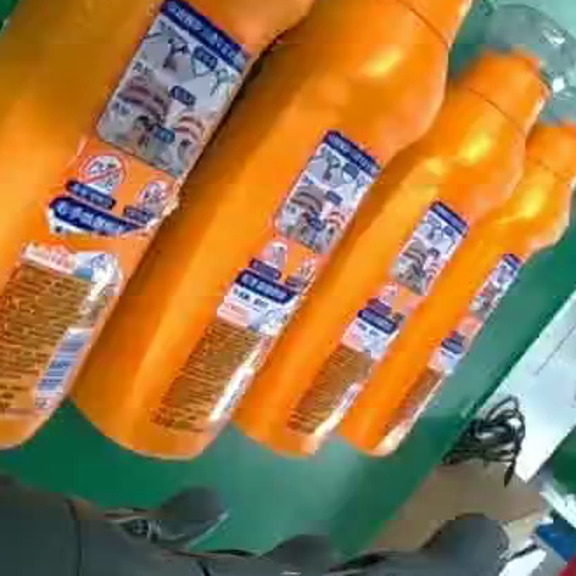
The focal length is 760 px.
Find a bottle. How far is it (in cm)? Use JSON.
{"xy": [452, 177], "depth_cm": 42.0}
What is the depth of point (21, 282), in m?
0.26
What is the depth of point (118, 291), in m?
0.29
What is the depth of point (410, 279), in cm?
43.9
